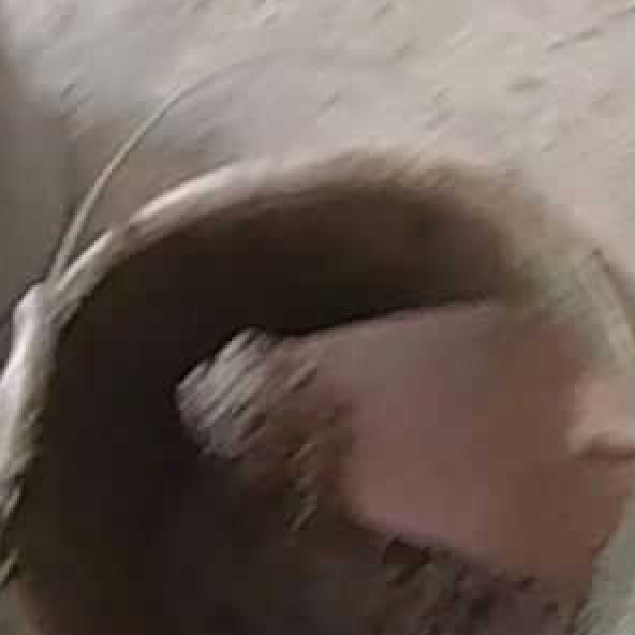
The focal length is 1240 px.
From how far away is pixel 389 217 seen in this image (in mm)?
548

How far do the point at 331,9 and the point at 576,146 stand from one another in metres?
0.19

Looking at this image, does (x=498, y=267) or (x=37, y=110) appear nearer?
(x=498, y=267)

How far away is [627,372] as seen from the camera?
49.6 centimetres

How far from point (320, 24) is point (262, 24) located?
37 millimetres

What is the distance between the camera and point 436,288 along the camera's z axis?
554 millimetres

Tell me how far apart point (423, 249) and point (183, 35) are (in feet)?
1.10

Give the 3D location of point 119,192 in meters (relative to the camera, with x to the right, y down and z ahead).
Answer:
(-0.117, -0.075, 0.760)

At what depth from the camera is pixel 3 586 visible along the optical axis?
0.49 metres

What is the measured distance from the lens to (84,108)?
78.8 cm

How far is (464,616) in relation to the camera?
1.979 feet

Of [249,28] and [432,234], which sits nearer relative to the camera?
[432,234]

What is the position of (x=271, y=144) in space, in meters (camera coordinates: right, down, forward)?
(-0.028, -0.108, 0.782)

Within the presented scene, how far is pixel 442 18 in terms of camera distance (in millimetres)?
801

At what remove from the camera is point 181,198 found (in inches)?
21.81

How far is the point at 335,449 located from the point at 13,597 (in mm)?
170

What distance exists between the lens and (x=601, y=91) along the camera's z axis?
0.77m

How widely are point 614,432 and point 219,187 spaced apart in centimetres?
21.1

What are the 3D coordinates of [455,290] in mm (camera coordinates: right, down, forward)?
(62, -12, 553)

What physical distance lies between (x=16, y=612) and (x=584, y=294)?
25.6cm
